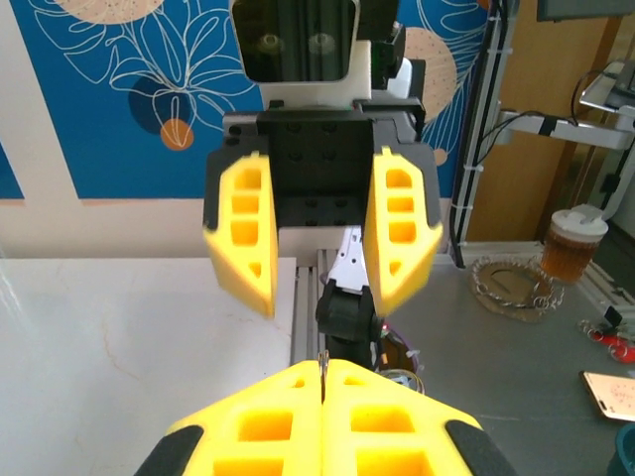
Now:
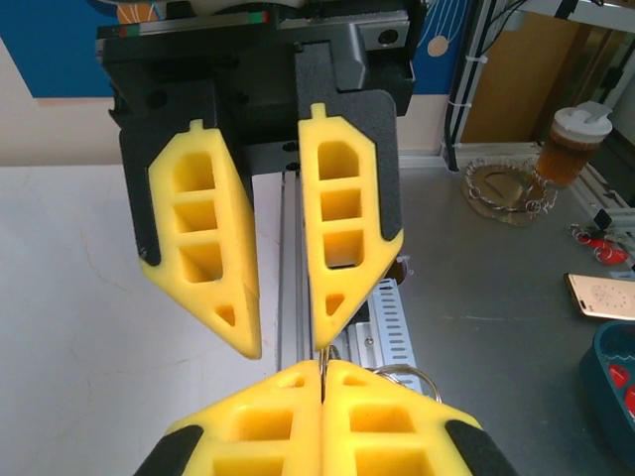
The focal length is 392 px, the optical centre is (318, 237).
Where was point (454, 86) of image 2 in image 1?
[456, 191]
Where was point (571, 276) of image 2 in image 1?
[587, 374]
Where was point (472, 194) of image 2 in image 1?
[480, 290]
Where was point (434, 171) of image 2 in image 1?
[441, 267]
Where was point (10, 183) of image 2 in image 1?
[44, 273]
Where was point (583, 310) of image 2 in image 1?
[604, 412]
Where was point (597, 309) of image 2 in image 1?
[619, 411]
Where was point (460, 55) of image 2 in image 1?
[459, 165]
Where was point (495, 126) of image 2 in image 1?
[499, 226]
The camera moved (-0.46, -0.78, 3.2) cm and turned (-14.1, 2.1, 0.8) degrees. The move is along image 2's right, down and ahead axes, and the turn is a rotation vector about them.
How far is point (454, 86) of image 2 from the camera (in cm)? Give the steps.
In image 1: (456, 191)
Lens distortion: small
Without the rotation = (456, 191) rotated by (14.1, -2.1, -0.8) degrees = (447, 87)
Disparity in x = 447 − 454 = -7 px, too small to triangulate
Depth by eye ≈ 71.0 cm
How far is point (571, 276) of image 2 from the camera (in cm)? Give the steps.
In image 1: (587, 374)
Lens distortion: small
Without the rotation = (587, 374) rotated by (14.1, -2.1, -0.8) degrees = (555, 267)
Disparity in x = 555 − 571 = -16 px
Pixels from centre = 555 − 318 = 237 px
Depth = (focal length × move right − pixels from centre × move ahead) ÷ disparity = (392 × (-0.46) − 237 × 3.2) ÷ (-16) = (-180.32 − 758.4) ÷ (-16) = -938.72 ÷ (-16) = 58.7 cm
